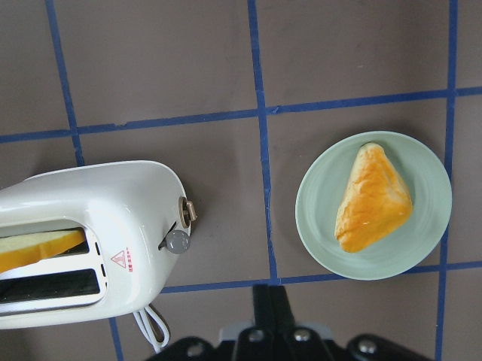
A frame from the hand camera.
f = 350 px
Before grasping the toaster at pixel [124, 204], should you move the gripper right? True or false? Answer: false
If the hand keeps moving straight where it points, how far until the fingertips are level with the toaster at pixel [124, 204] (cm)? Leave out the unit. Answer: 16.0
